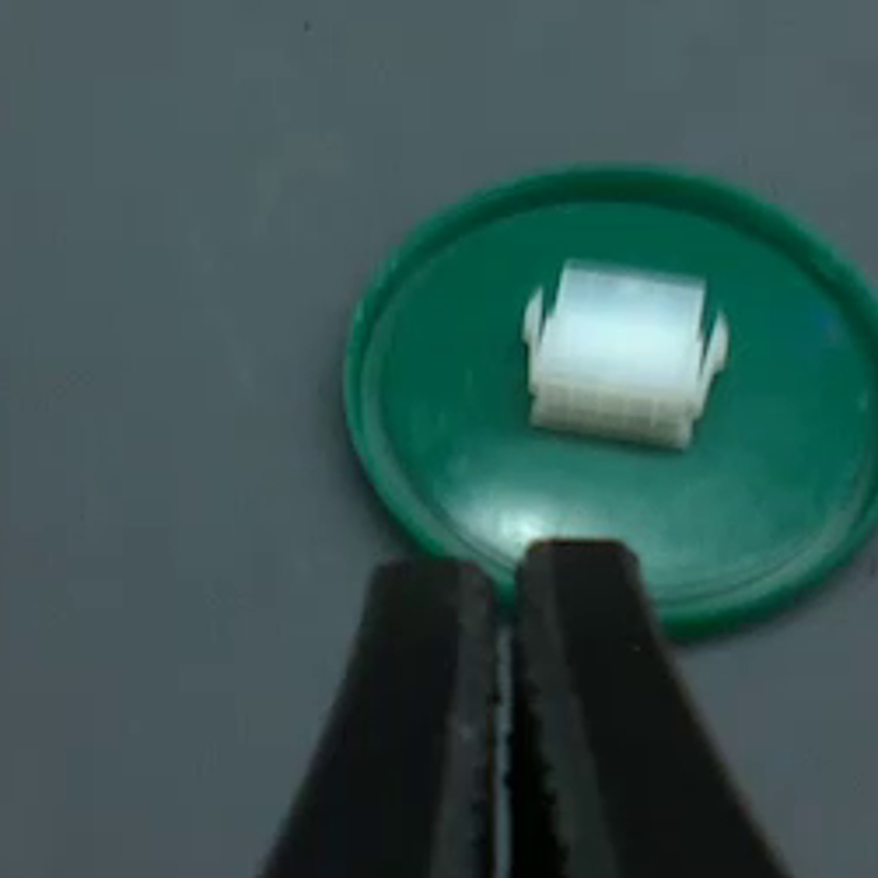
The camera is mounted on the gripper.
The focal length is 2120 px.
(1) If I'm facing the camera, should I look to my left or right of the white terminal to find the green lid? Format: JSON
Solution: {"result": "left"}
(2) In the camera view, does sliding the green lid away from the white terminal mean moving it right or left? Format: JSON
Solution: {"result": "right"}
